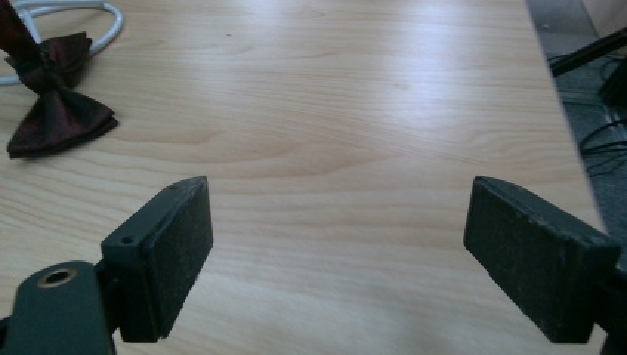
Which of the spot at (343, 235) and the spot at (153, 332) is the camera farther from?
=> The spot at (343, 235)
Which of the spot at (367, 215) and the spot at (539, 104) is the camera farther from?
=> The spot at (539, 104)
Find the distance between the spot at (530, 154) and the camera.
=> 0.17 m
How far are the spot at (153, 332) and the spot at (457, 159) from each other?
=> 0.16 m
